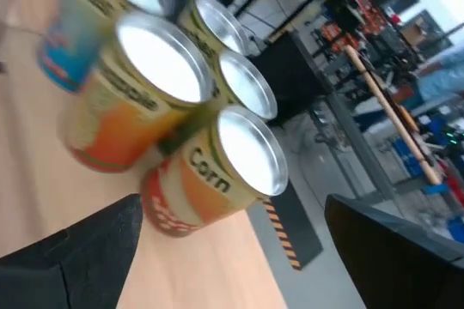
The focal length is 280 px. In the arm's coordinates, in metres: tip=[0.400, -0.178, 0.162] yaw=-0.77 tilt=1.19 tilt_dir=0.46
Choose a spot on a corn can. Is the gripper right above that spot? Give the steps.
Corn can: at (226, 170)
Spot straight below the gripper: (106, 277)
Offset right in the image ~ 0.024 m
Offset up in the image ~ 0.047 m
Image right, in the arm's axes = (cos(yaw), sin(yaw)) = (cos(-0.77), sin(-0.77)) = (0.718, -0.696)
Image up, in the arm's axes = (-sin(yaw), cos(yaw)) = (0.696, 0.718)
Move = offset right * image right + offset up * image up = 0.024 * (0.718, -0.696) + 0.047 * (0.696, 0.718) = (0.050, 0.017) m
Goal = tip + move = (0.400, -0.178) + (0.050, 0.017) = (0.450, -0.161) m
Distance to move = sqrt(0.050**2 + 0.017**2) = 0.053 m
Lined up (within 0.02 m)? 0.053 >= 0.02, so no
